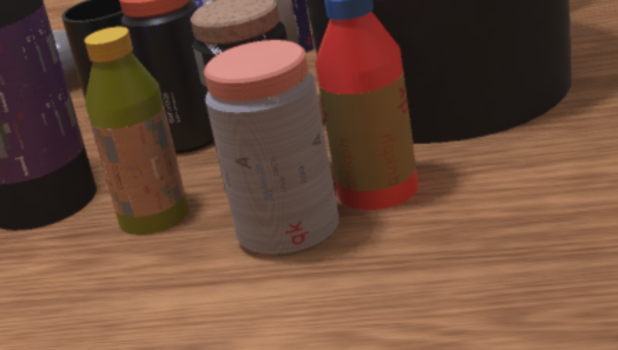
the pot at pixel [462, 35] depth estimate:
764 mm
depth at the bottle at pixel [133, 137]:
719 mm
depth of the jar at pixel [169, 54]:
819 mm
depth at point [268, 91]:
643 mm
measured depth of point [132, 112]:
712 mm
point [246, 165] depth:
664 mm
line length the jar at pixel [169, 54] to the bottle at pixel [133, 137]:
121 mm
